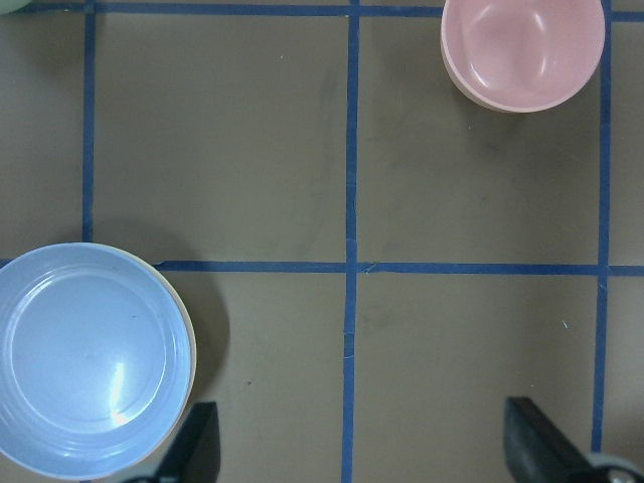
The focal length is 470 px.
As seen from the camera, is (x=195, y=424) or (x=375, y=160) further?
(x=375, y=160)

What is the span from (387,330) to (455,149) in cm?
18.2

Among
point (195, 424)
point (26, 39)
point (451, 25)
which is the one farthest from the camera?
point (26, 39)

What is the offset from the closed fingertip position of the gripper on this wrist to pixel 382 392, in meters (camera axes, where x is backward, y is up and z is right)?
(-0.282, -0.086, 0.044)

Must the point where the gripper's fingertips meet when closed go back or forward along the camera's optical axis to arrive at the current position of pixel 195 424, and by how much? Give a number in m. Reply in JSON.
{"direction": "back", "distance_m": 0.031}

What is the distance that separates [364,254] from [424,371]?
12.5cm

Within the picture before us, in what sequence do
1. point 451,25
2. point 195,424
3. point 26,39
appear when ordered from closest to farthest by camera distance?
point 195,424 → point 451,25 → point 26,39

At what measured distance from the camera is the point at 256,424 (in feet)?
1.451

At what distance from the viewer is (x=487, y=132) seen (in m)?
0.440

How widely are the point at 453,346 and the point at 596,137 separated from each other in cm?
24.0

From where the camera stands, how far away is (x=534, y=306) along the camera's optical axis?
17.31 inches

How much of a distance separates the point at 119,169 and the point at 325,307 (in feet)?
0.760

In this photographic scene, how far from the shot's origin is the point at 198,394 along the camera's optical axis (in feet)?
1.447

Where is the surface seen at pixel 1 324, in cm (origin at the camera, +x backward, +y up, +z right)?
(-41.9, -7.5, -29.1)

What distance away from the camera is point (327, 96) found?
43.7 centimetres

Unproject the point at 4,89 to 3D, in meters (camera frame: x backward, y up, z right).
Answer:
(-0.433, 0.142, -0.298)

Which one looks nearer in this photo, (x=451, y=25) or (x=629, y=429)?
(x=451, y=25)

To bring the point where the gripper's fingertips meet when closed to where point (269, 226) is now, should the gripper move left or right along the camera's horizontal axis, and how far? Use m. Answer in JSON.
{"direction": "left", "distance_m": 0.063}

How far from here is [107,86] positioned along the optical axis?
43.4cm

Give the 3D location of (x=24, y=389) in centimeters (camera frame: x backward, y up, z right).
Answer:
(-42.8, -13.7, -27.5)

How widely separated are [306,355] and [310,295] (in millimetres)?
57

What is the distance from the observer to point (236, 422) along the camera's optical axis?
442 mm

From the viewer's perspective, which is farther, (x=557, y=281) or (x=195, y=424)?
(x=557, y=281)

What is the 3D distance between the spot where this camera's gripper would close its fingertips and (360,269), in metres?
0.283

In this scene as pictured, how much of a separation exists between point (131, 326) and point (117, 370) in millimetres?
44

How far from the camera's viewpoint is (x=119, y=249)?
437 millimetres

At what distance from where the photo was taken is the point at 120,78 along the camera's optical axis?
43.4cm
